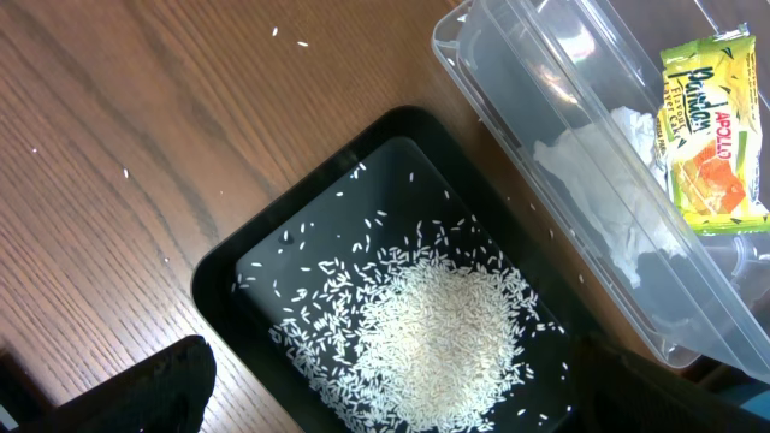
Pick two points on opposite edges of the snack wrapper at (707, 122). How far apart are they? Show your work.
Physical span ~ 13.0 cm
Opposite edges: (701, 40), (716, 232)
Apparent span = sqrt((716 - 701)**2 + (232 - 40)**2) = 193 px
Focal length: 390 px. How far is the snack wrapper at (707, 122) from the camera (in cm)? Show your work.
Depth = focal length * physical span / apparent span = 390 * 13.0 / 193 = 26.3 cm
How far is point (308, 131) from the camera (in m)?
0.280
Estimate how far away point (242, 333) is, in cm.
25.0
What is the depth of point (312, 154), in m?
0.280
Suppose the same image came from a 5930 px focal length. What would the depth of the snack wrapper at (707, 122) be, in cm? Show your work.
Depth = focal length * physical span / apparent span = 5930 * 13.0 / 193 = 399.4 cm
